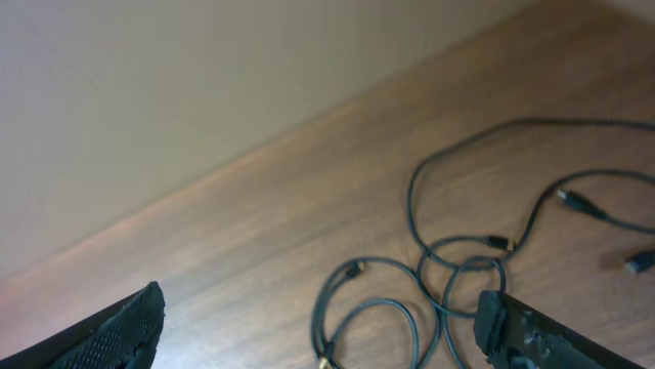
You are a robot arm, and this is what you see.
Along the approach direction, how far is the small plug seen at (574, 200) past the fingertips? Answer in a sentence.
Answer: The forward offset of the small plug seen at (574, 200) from the gripper's fingertips along the tool axis is 27.4 cm.
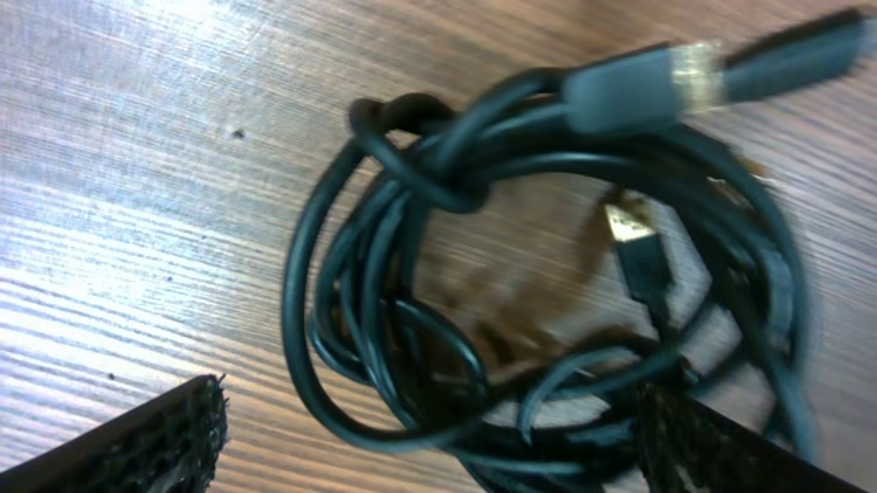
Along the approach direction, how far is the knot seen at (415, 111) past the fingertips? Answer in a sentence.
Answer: The forward offset of the knot seen at (415, 111) from the gripper's fingertips along the tool axis is 5.2 cm.
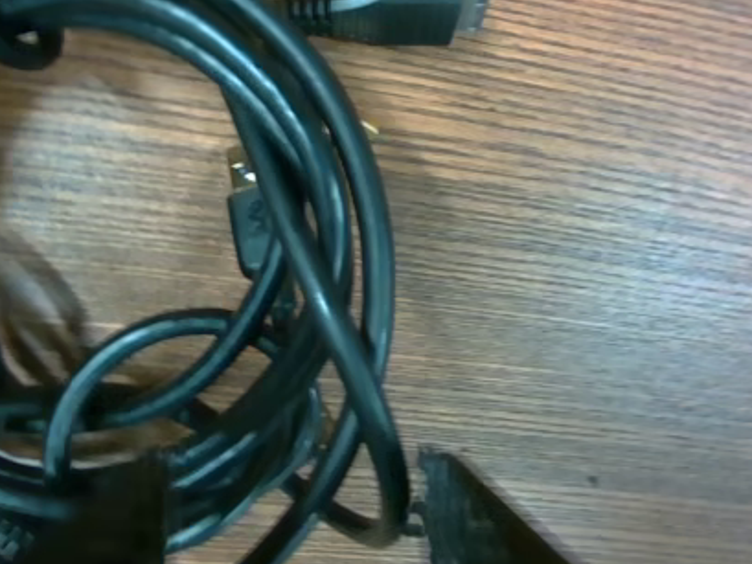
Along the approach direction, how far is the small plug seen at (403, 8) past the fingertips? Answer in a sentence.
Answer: The forward offset of the small plug seen at (403, 8) from the gripper's fingertips along the tool axis is 7.2 cm.
